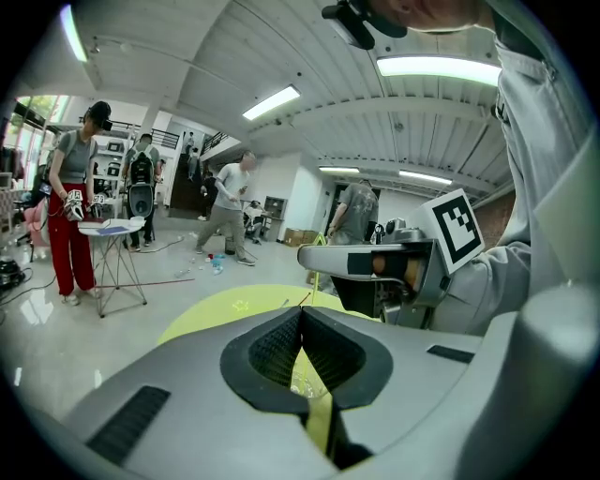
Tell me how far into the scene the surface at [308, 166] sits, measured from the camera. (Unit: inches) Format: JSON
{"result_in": 170}
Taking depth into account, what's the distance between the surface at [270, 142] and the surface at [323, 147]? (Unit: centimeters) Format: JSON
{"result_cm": 162}
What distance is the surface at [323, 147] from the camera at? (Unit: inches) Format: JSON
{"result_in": 139}
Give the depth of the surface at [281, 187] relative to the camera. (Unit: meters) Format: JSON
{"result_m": 4.33}
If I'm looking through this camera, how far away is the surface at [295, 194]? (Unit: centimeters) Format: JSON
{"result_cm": 428}
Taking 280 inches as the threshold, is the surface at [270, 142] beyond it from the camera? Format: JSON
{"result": false}
